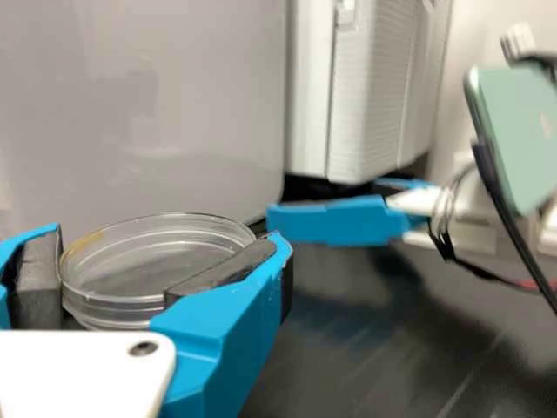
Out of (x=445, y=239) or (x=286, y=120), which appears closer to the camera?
(x=445, y=239)

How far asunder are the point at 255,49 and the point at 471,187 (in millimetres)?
236

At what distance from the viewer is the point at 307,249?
0.371 m

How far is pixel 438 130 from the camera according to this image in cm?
72.5

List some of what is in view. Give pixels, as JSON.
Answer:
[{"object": "petri dish", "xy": [144, 272]}]

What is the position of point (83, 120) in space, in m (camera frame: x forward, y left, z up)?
(0.258, 0.125, 0.056)

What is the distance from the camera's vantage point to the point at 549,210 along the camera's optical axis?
252 mm

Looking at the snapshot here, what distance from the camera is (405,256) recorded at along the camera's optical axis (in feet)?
1.194

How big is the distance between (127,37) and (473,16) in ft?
1.976

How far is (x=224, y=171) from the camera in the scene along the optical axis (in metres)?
0.383

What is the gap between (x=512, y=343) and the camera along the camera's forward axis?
249mm

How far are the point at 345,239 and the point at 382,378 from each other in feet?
0.359

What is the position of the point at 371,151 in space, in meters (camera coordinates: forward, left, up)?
(0.476, -0.116, 0.066)

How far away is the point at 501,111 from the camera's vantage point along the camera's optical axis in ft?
0.612

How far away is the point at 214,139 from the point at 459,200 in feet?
0.696

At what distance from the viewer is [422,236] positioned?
294mm

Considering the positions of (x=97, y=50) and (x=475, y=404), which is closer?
(x=475, y=404)
